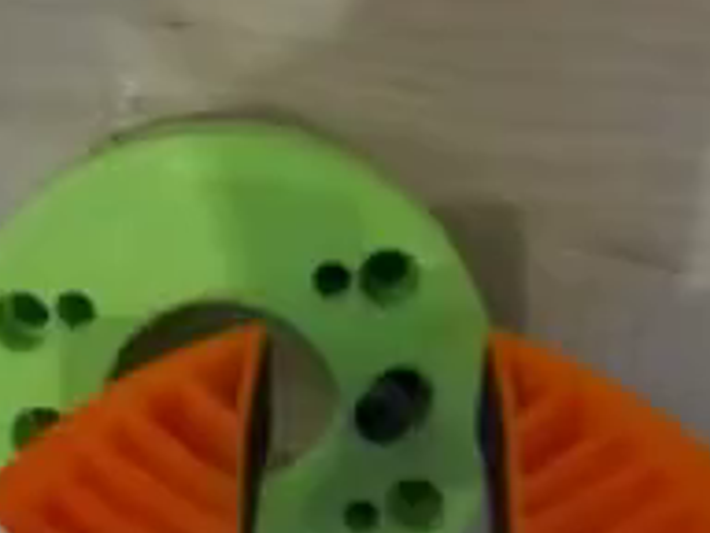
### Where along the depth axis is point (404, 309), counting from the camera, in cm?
21.7 centimetres.

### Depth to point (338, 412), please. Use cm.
22.1 centimetres.

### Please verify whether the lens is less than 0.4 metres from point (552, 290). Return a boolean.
True

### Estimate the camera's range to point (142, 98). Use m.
0.229 metres.

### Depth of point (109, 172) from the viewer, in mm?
212 millimetres.

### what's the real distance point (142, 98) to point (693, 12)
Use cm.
9.3 centimetres.

